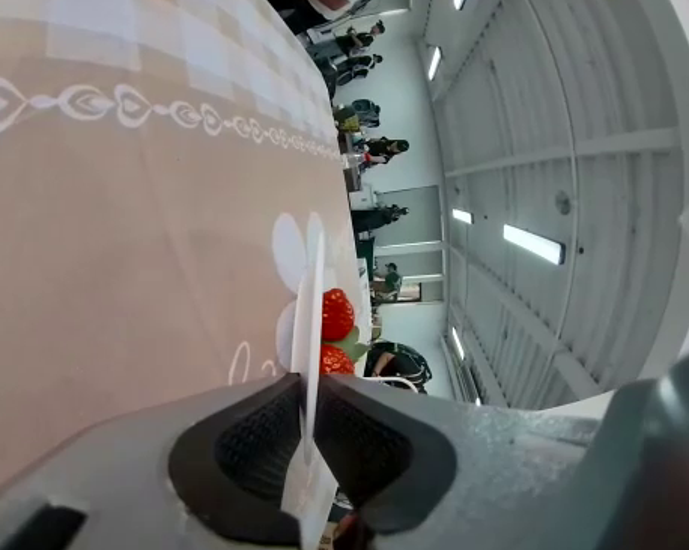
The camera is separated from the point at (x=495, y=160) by 2862 millimetres.
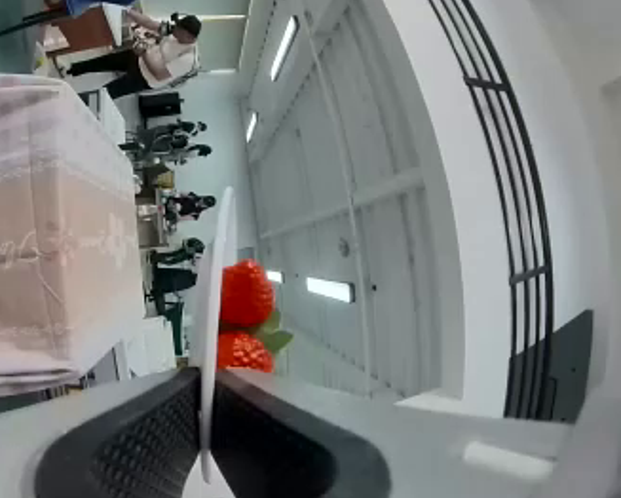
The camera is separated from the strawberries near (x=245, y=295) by 131 millimetres.
